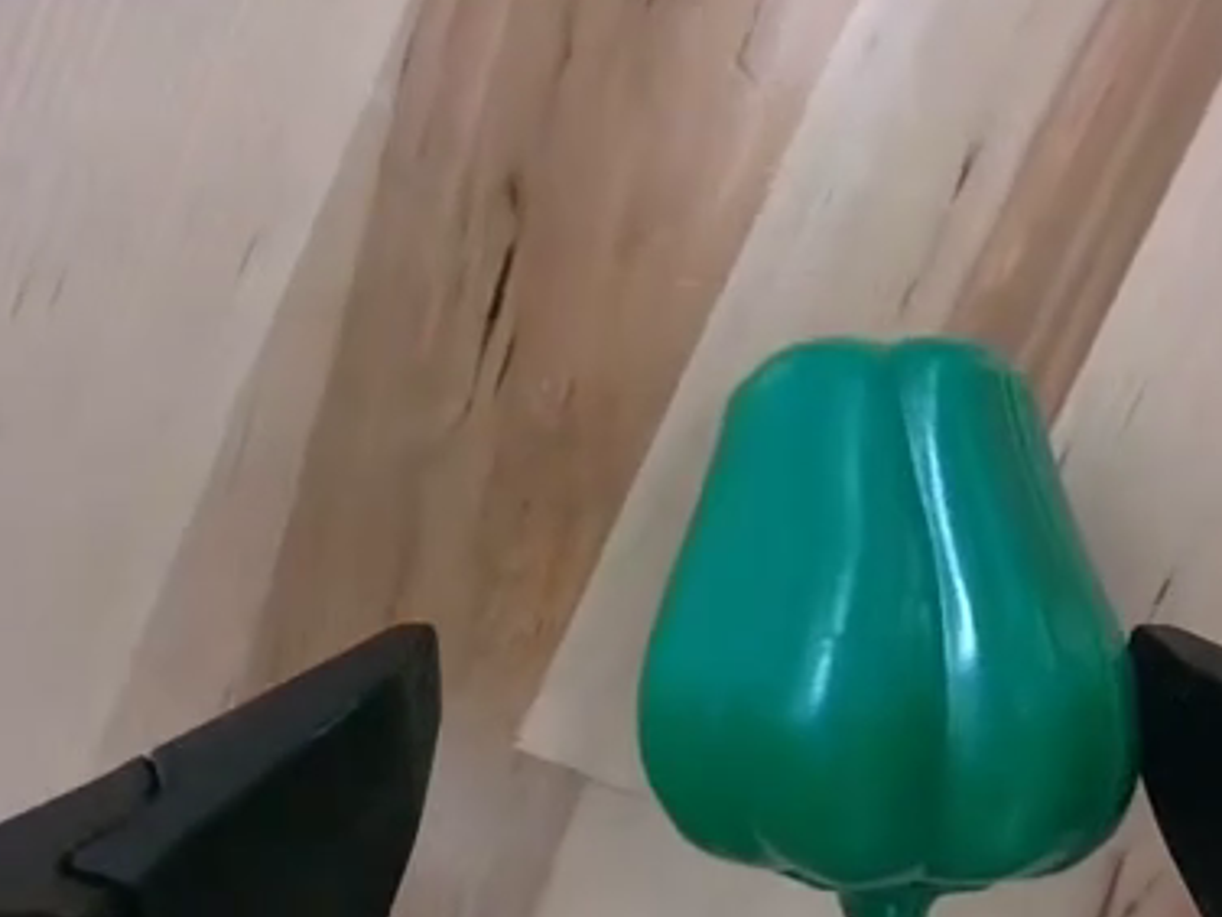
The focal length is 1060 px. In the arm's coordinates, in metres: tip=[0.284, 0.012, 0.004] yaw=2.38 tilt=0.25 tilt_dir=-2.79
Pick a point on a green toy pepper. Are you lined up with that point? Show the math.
Green toy pepper: at (882, 635)
Going straight down, the gripper lands at: (806, 681)
Error right in the image ≈ 0.004 m
Error up in the image ≈ 0.009 m
Image right, in the arm's axes = (cos(yaw), sin(yaw)) = (cos(2.38), sin(2.38)) = (-0.724, 0.690)
Image up, in the arm's axes = (-sin(yaw), cos(yaw)) = (-0.690, -0.724)
Move = error right * image right + error up * image up = 0.004 * (-0.724, 0.690) + 0.009 * (-0.690, -0.724) = (-0.009, -0.004) m
Target = tip + move = (0.284, 0.012) + (-0.009, -0.004) = (0.275, 0.008) m
Length of the move = sqrt((-0.009)^2 + (-0.004)^2) = 0.010 m
Lined up (within 0.02 m)? 0.010 < 0.02, so yes
